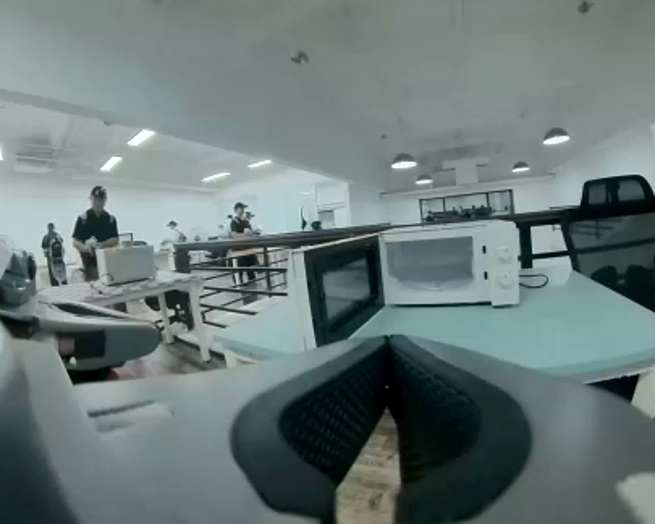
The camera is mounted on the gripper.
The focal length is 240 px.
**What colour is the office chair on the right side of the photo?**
Black

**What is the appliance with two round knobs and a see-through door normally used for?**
Heating food

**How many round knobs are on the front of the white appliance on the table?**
Two

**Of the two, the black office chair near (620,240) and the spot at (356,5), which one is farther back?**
spot at (356,5)

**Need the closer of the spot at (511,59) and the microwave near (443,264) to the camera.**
microwave near (443,264)

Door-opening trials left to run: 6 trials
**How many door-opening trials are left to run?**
6 trials

